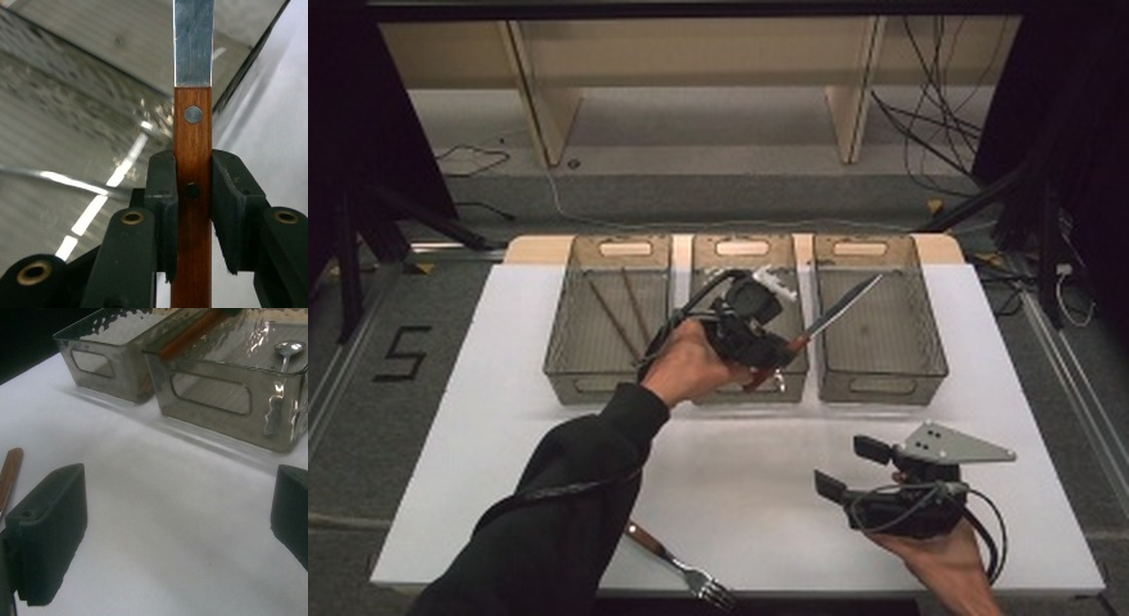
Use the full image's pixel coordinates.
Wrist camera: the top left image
From the lens, the spot at (x=255, y=104) is about 10.5 inches away.
Looking through the camera, the spot at (x=42, y=135) is about 9.8 inches away.
The spot at (x=190, y=26) is at a depth of 3.3 inches.
The nearer to the camera, of the spot at (x=243, y=72) and the spot at (x=73, y=227), is the spot at (x=243, y=72).
Given the spot at (x=186, y=209) and the spot at (x=18, y=47), the farther one from the lens is the spot at (x=18, y=47).
